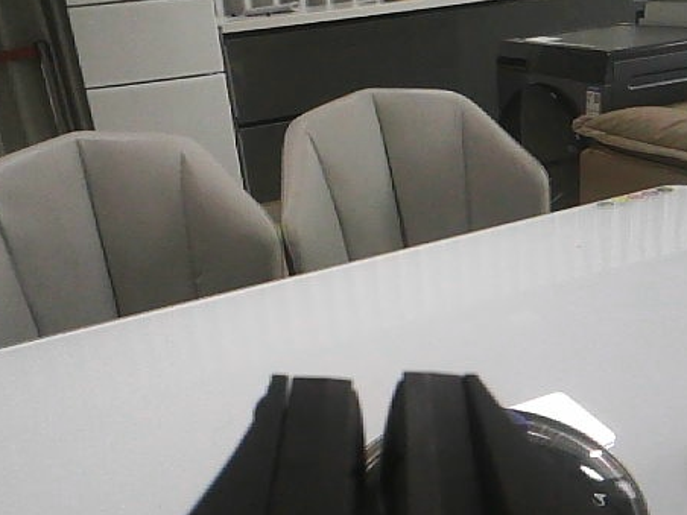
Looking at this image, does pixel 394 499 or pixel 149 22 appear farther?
pixel 149 22

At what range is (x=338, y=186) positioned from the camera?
1.28 meters

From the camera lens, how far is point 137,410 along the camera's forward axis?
0.72 meters

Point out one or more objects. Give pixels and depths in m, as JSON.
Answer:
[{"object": "lid", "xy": [596, 471], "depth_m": 0.423}]

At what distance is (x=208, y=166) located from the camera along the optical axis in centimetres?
119.8

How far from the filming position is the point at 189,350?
828 millimetres

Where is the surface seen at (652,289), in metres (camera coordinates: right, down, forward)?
(0.350, 0.036, 0.836)

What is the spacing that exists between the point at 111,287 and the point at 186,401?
52.8cm

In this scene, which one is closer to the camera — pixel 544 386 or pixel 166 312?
pixel 544 386

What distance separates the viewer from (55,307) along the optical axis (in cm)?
114.3

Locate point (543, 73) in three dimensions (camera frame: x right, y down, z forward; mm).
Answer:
(624, -574, 2309)

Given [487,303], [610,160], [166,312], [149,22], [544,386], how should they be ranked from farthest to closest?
1. [149,22]
2. [610,160]
3. [166,312]
4. [487,303]
5. [544,386]

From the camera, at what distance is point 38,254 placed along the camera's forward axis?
112.7 centimetres

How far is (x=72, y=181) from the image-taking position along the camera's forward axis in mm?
1170

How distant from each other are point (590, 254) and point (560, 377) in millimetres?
308

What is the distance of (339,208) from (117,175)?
362 mm

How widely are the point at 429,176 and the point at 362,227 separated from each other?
6.07 inches

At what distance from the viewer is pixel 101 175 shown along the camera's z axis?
1184 mm
